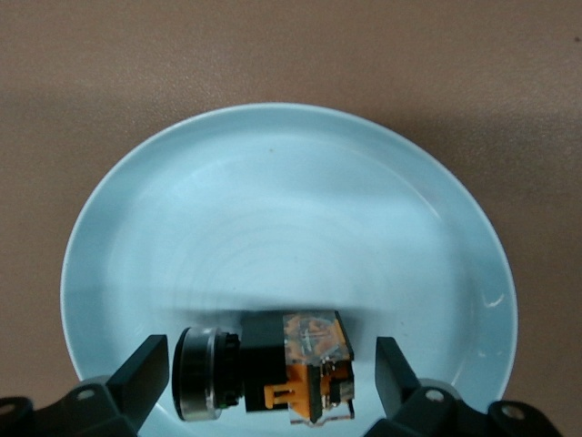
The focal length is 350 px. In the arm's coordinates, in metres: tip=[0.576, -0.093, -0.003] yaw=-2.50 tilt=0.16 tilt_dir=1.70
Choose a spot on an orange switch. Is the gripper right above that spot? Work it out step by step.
Orange switch: at (274, 369)
Spot straight below the gripper: (271, 355)
Error right in the image ~ 0.005 m
Error up in the image ~ 0.017 m (measured parallel to the ground, though from here the point appears below the landing spot)
Image right, in the arm's axes = (cos(yaw), sin(yaw)) = (cos(-2.50), sin(-2.50)) = (-0.801, -0.598)
Image up, in the arm's axes = (-sin(yaw), cos(yaw)) = (0.598, -0.801)
Move = error right * image right + error up * image up = 0.005 * (-0.801, -0.598) + 0.017 * (0.598, -0.801) = (0.006, -0.017) m
Target = tip + move = (0.576, -0.093) + (0.006, -0.017) = (0.582, -0.110) m
Length of the move = sqrt(0.006**2 + (-0.017)**2) = 0.018 m
Lined up (within 0.02 m)? 0.018 < 0.02, so yes
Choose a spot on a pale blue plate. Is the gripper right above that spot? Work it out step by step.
Pale blue plate: at (274, 201)
Spot straight below the gripper: (271, 355)
Error right in the image ~ 0.004 m
Error up in the image ~ 0.073 m
Image right, in the arm's axes = (cos(yaw), sin(yaw)) = (cos(-2.50), sin(-2.50)) = (-0.801, -0.598)
Image up, in the arm's axes = (-sin(yaw), cos(yaw)) = (0.598, -0.801)
Move = error right * image right + error up * image up = 0.004 * (-0.801, -0.598) + 0.073 * (0.598, -0.801) = (0.040, -0.061) m
Target = tip + move = (0.576, -0.093) + (0.040, -0.061) = (0.616, -0.154) m
Length of the move = sqrt(0.040**2 + (-0.061)**2) = 0.073 m
Lined up (within 0.02 m)? 0.073 >= 0.02, so no
